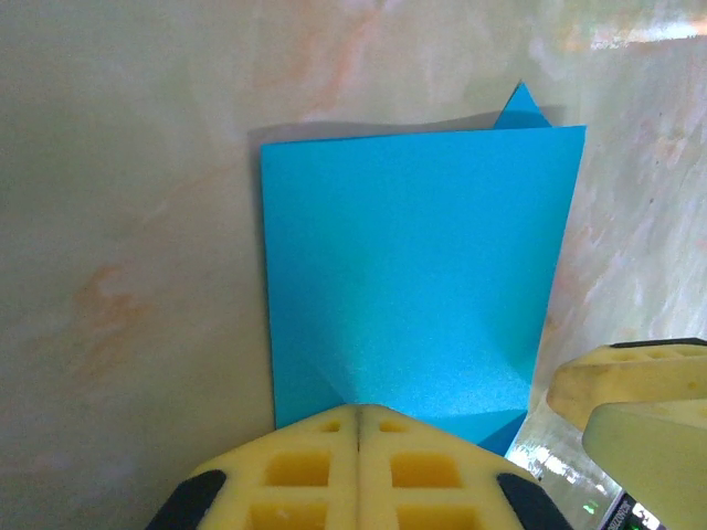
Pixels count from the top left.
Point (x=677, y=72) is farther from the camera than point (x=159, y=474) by eleven centimetres.
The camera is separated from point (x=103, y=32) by five centimetres.
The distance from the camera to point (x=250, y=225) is seven centimetres.
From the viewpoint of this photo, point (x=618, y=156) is sixteen centimetres away.
